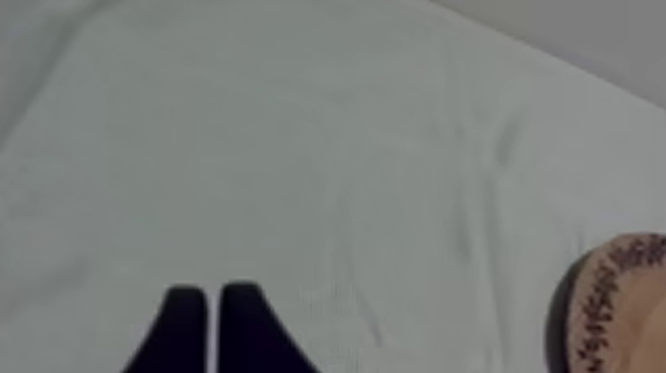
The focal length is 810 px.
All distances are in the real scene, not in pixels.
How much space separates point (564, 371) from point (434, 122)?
17.8cm

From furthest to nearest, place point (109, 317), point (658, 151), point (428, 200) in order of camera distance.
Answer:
1. point (658, 151)
2. point (428, 200)
3. point (109, 317)

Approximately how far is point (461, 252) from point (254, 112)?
0.443 ft

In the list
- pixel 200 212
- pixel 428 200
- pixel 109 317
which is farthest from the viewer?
pixel 428 200

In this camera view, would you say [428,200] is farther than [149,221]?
Yes

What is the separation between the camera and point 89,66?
0.42 metres

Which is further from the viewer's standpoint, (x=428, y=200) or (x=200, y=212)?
(x=428, y=200)

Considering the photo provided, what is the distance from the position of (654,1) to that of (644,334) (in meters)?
0.28

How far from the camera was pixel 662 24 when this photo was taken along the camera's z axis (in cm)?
59.5

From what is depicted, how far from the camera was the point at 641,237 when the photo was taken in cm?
46.8

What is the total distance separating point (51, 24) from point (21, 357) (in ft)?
0.68

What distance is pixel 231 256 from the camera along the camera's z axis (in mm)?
367

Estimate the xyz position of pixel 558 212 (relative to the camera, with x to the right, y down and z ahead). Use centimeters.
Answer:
(13.7, 1.7, 48.1)

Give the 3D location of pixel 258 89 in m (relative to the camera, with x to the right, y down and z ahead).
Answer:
(-0.042, -0.055, 0.453)

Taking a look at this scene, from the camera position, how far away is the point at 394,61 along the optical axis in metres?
0.52

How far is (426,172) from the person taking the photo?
45.8 cm

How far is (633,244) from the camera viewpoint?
0.46 m

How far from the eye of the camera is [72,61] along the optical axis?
0.41 meters

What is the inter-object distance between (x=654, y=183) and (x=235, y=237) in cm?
32.8

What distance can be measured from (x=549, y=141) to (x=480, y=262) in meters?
0.14

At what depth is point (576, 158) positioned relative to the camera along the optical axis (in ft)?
1.74

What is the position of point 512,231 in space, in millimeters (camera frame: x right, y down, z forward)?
(101, 26, 450)
